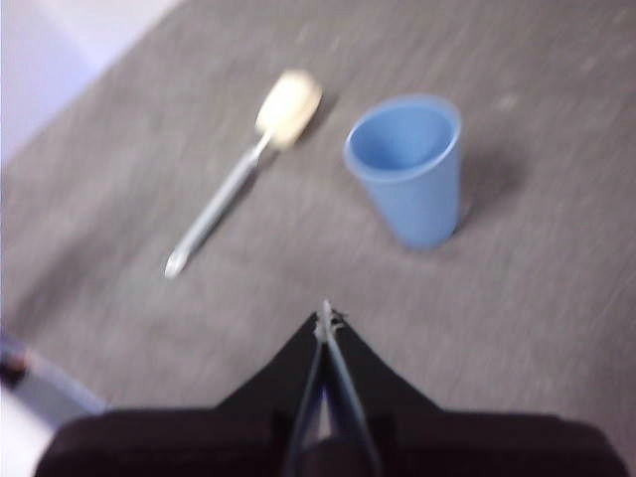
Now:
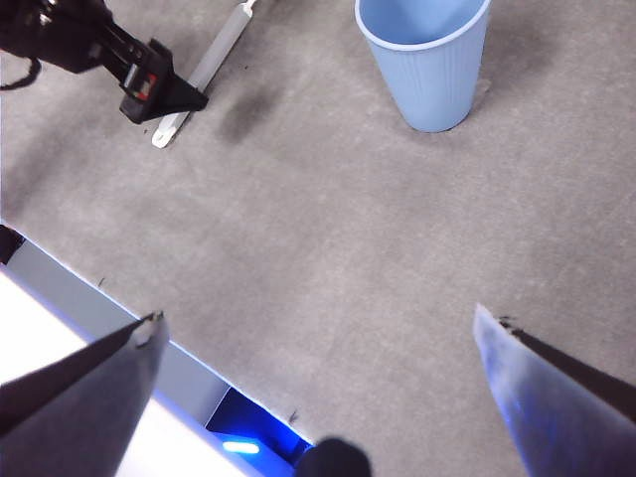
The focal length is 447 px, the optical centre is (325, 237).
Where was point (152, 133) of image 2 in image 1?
[166, 262]
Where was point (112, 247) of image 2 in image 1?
[119, 370]
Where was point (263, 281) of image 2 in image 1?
hidden
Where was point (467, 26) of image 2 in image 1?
[443, 152]
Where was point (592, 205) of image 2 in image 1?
[583, 304]
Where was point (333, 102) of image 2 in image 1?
[333, 225]
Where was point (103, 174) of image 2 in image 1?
[118, 299]
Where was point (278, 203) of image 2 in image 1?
[284, 317]
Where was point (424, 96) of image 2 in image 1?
[414, 213]
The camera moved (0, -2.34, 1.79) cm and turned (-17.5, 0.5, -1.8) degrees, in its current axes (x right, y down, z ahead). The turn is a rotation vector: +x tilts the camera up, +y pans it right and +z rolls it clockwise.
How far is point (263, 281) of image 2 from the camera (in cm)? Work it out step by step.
Same point in image 1: hidden, so can't triangulate
Depth ≈ 35.6 cm
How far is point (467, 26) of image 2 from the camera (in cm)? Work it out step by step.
Same point in image 1: (443, 152)
Lens distortion: small
With the camera's turn undone = (443, 152) rotated by (17.5, -0.5, 1.8) degrees = (457, 1)
Disparity in y = 1 − 26 = -25 px
Pixels from centre = 1 − 237 = -236 px
Depth = (focal length × move down − pixels from centre × move ahead) / disparity = (447 × (-2.34) − (-236) × 1.79) / (-25) = (-1045.98 − (-422.44)) / (-25) = -623.54 / (-25) = 24.9 cm
